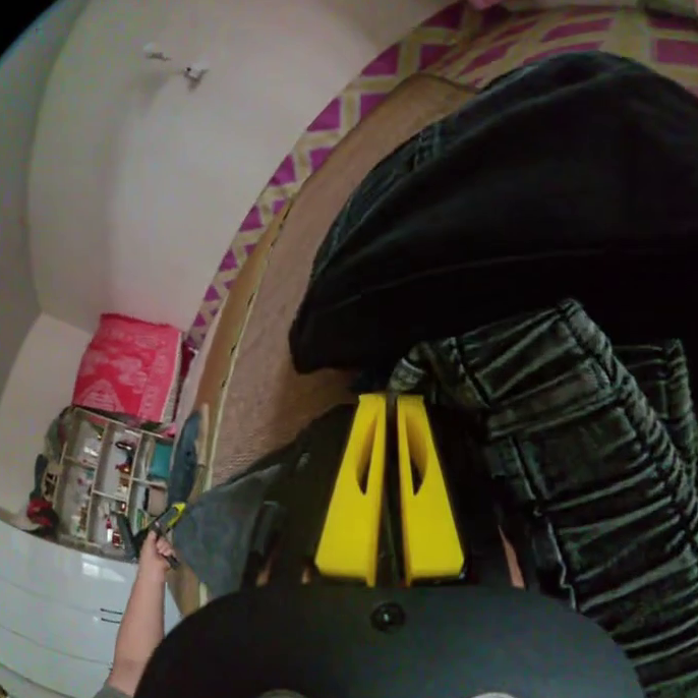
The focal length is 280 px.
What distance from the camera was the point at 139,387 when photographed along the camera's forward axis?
2571 millimetres

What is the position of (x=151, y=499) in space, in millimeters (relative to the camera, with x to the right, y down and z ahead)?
(-2232, 1501, 2473)

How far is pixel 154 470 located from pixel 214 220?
2607mm

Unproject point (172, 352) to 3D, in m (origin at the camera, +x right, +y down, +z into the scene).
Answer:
(-1.914, -0.017, 2.839)

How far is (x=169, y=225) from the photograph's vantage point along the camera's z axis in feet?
6.37

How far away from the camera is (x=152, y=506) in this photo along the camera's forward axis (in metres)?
2.44

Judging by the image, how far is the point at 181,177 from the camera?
164.7 centimetres

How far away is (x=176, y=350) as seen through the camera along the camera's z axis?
112.96 inches

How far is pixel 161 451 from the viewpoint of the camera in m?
2.77

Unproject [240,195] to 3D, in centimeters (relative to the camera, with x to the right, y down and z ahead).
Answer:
(-77.5, -107.3, 182.7)

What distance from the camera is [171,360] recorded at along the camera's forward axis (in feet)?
9.22

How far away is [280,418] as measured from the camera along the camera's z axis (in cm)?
54.8

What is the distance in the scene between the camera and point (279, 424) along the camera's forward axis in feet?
1.77
